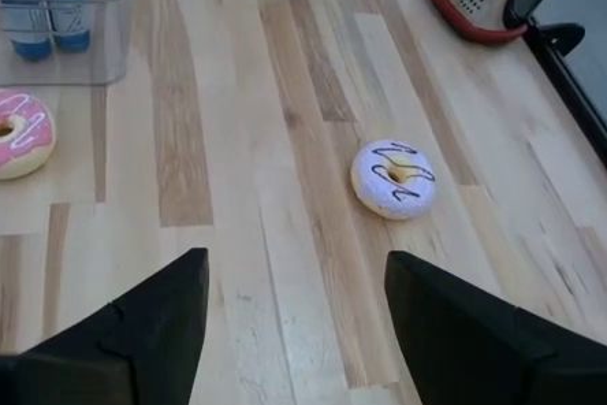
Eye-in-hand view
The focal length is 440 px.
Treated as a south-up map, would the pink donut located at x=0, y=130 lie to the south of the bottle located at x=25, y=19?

no

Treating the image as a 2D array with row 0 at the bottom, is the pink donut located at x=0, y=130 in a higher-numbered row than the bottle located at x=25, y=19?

no

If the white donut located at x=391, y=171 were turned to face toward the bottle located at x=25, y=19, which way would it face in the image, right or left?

left

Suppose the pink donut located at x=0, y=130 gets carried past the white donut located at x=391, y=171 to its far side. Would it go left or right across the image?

right

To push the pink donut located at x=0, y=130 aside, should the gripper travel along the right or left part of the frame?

left

